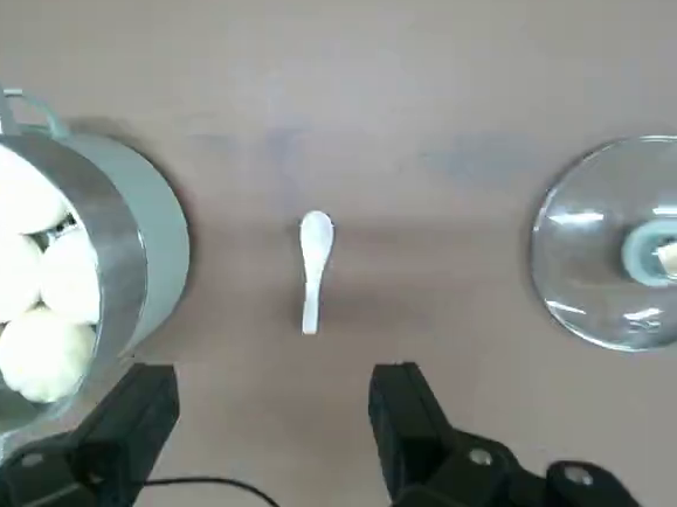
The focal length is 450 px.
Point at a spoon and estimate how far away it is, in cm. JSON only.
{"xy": [313, 269], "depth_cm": 51.0}
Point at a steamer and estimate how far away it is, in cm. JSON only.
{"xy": [150, 262], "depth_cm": 39.3}
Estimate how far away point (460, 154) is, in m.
0.493
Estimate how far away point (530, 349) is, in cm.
52.3
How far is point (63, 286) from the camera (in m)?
0.346
